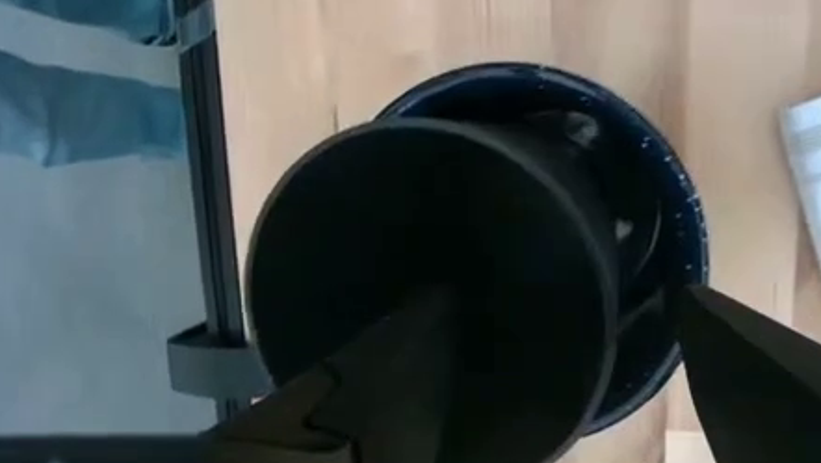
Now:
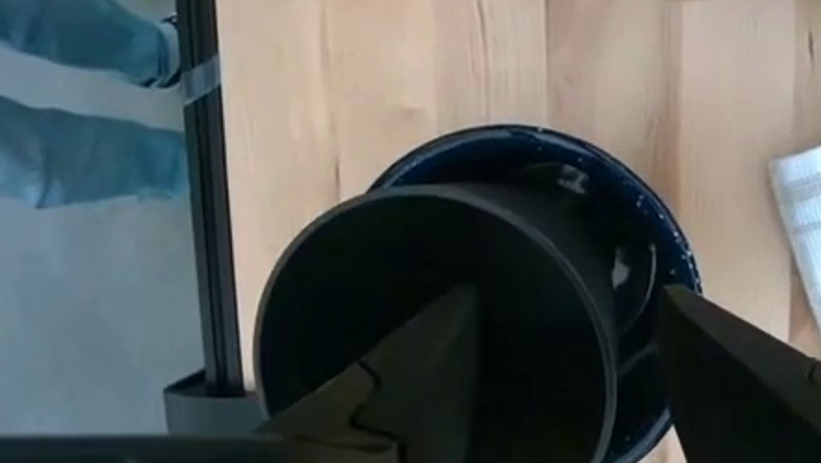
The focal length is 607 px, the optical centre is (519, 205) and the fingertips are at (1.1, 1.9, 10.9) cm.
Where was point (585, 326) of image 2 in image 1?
[587, 276]
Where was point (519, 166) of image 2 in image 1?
[521, 113]
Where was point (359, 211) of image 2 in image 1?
[353, 143]
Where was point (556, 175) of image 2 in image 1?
[561, 126]
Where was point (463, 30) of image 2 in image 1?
out of view
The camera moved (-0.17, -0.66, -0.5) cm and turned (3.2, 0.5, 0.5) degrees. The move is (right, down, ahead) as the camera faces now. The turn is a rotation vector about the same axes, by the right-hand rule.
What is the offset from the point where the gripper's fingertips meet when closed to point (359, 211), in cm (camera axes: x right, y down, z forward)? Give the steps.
Match in image 1: (353, 143)
Lens distortion: small
With the camera's turn undone = (353, 143) rotated by (-3.2, -0.5, -0.5) degrees = (348, 178)
Disparity in y = 178 - 211 = -33 px
Pixels from centre = 178 - 205 = -27 px
Depth = (focal length * move down - pixels from centre * move ahead) / disparity = (607 * (-0.66) - (-27) * (-0.5)) / (-33) = (-400.62 - 13.5) / (-33) = -414.12 / (-33) = 12.5 cm
Right of the camera = (x - centre x) * depth / focal length = (359 - 519) * 12.5 / 607 = -3.3 cm
Down from the camera = (y - centre y) * depth / focal length = (211 - 205) * 12.5 / 607 = 0.1 cm
From the fingertips = (right, down, depth) - fingertips = (-3.3, 0.1, 12.5) - (1.1, 1.9, 10.9) = (-4.4, -1.8, 1.6) cm
Between the fingers? no
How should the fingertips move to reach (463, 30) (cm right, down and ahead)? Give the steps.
Match in image 1: out of view, so can't triangulate
Depth ≈ 24.7 cm
Right of the camera = (x - centre x) * depth / focal length = (463 - 519) * 24.7 / 607 = -2.3 cm
Down from the camera = (y - centre y) * depth / focal length = (30 - 205) * 24.7 / 607 = -7.1 cm
From the fingertips = (right, down, depth) - fingertips = (-2.3, -7.1, 24.7) - (1.1, 1.9, 10.9) = (-3.4, -9.0, 13.8) cm
Between the fingers? no
